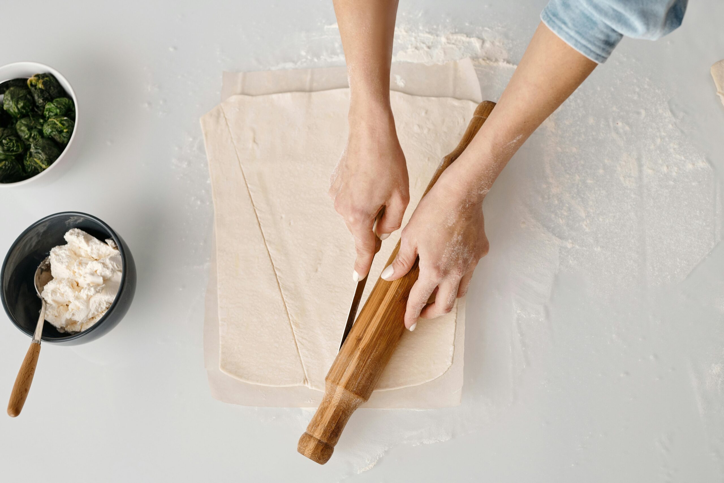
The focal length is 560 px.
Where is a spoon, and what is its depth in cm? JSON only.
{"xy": [33, 348], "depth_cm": 55.4}
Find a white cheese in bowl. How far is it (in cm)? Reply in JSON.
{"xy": [81, 281], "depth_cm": 58.7}
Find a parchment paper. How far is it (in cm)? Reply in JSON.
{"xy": [314, 82], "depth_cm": 69.0}
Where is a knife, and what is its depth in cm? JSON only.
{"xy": [358, 292], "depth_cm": 57.9}
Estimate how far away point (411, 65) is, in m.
0.68
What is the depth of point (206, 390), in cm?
62.8
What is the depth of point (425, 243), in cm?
52.8
